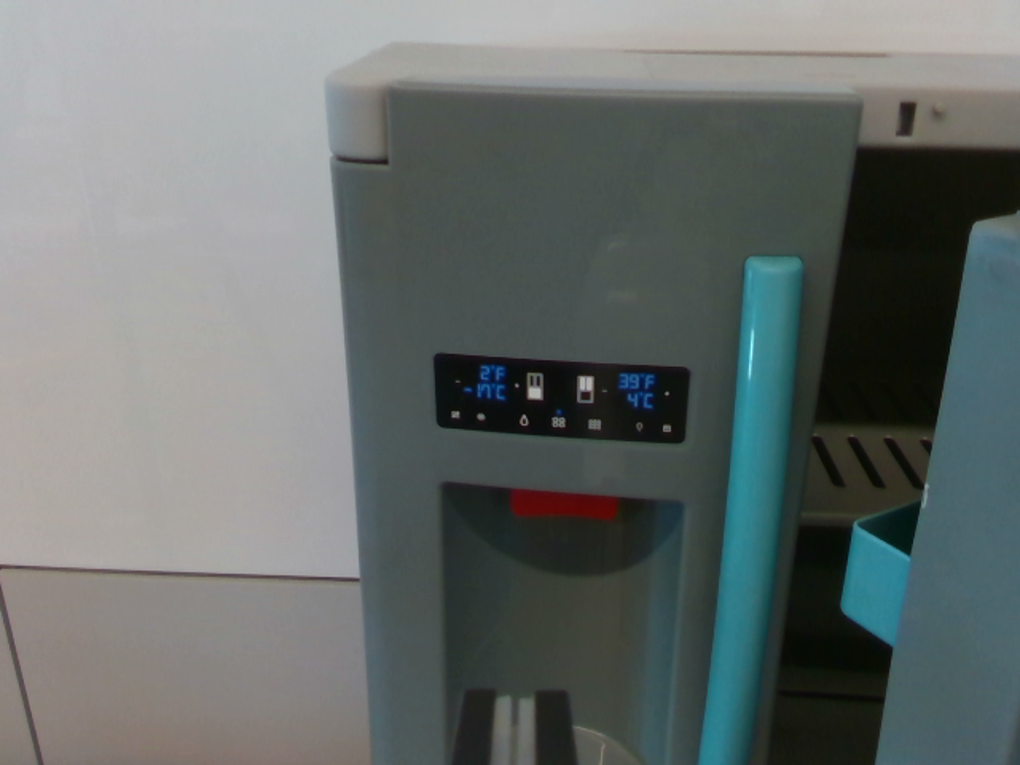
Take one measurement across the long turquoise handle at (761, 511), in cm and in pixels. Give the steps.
Real size ~ 1.9 cm
Opposite edges: (727, 508), (781, 513)
Size in pixels = sqrt((781 - 727)**2 + (513 - 508)**2) = 54 px
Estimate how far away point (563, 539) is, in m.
0.41
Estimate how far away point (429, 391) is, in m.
0.34
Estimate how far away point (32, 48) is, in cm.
52.3
